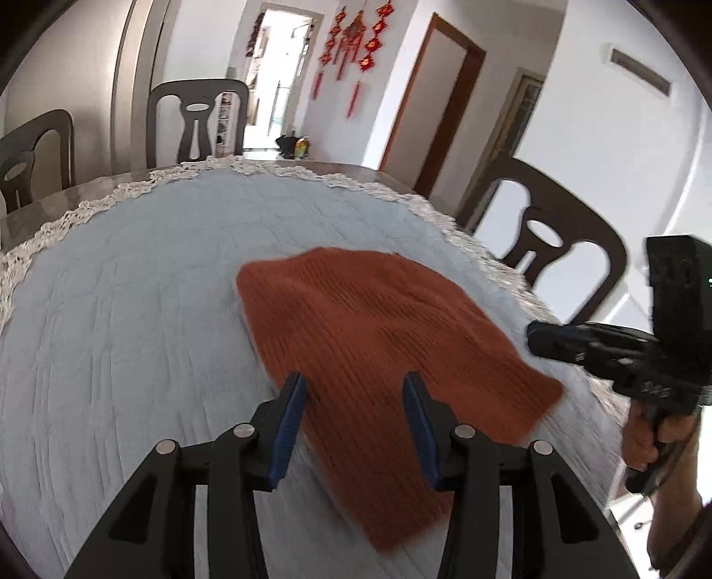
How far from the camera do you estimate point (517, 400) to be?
0.138 meters

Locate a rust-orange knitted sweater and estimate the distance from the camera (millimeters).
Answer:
[378, 338], 159 millimeters

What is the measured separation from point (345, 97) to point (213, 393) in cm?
284.1

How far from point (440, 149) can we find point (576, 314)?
2.720 meters

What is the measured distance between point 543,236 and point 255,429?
2.080 ft

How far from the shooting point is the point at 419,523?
92mm

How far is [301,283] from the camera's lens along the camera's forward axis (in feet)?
0.605

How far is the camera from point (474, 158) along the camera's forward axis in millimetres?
2343

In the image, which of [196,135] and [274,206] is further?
[196,135]

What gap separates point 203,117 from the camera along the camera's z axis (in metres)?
0.702

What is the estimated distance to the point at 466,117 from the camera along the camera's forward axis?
2.159m

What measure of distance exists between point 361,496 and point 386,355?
77 mm

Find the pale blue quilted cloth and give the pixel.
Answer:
(124, 311)

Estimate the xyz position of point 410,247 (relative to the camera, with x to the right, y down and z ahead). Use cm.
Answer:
(7.4, -7.3, 33.5)

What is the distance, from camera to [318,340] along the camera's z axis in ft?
0.491

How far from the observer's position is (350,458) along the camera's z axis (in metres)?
0.113

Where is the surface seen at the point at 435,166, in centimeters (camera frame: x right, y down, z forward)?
(90.8, -151.1, 260.8)

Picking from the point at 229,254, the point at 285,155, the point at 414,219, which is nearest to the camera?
the point at 229,254

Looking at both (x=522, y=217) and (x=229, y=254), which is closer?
(x=229, y=254)
